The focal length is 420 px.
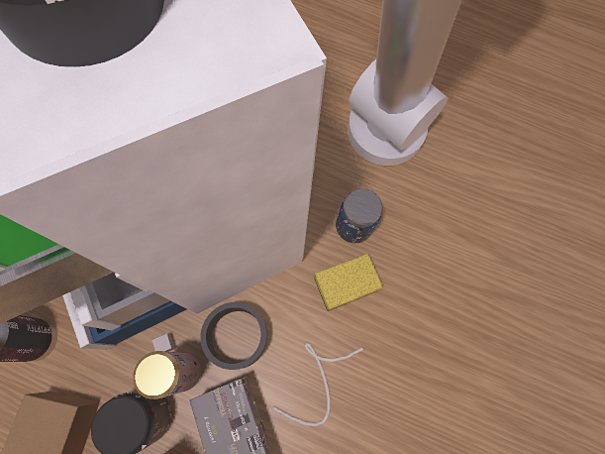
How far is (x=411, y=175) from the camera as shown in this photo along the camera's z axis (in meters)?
0.72

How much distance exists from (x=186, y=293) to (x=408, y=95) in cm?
38.3

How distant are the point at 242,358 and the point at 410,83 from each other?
1.468 feet

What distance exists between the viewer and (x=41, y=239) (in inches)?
10.61

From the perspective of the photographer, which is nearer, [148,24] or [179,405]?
[148,24]

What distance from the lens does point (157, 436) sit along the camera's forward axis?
1.814ft

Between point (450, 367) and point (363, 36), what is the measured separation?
0.61 m

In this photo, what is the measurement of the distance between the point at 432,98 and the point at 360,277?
280 mm

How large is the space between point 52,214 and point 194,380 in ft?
1.35

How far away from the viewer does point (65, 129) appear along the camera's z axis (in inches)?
8.22

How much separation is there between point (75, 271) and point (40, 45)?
0.19m

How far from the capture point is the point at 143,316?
566mm

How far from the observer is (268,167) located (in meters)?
0.30

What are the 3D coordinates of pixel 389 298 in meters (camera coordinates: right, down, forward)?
(0.137, 0.112, 0.656)

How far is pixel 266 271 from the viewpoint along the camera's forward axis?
23.91 inches

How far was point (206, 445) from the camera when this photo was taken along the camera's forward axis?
520mm

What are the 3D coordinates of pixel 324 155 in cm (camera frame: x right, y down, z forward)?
(3.9, -12.5, 72.9)

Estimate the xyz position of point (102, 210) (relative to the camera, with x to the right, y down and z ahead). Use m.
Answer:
(-0.118, -0.010, 0.250)

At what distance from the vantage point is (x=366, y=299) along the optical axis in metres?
0.66
